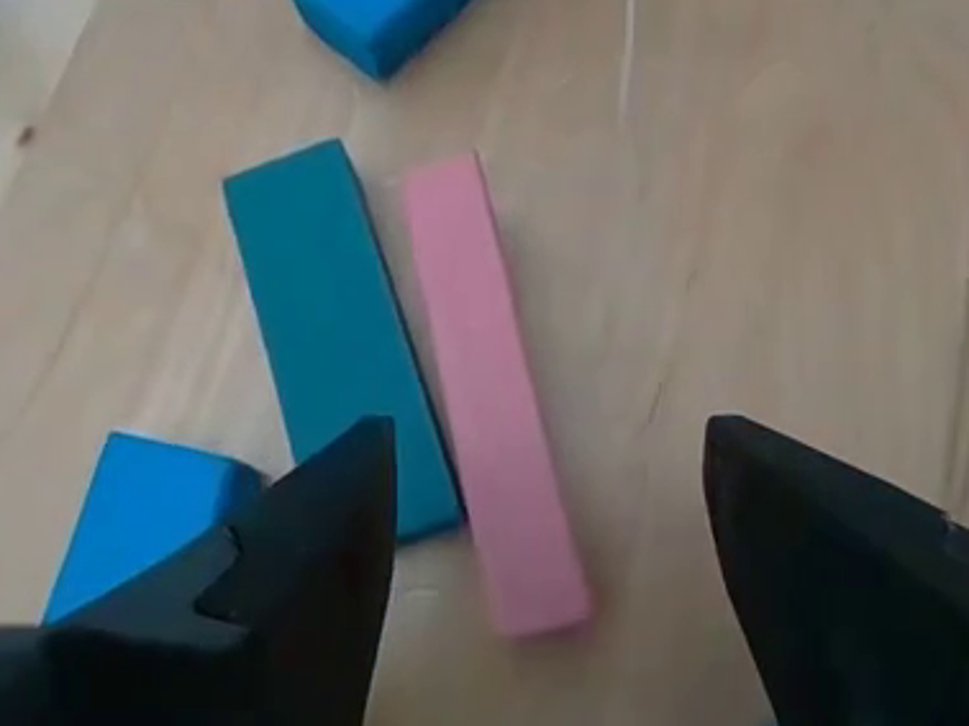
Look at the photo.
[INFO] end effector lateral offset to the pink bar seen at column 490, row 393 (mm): left by 6
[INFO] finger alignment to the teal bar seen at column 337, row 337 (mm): left by 32, up by 4
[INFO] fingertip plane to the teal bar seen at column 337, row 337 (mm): 36
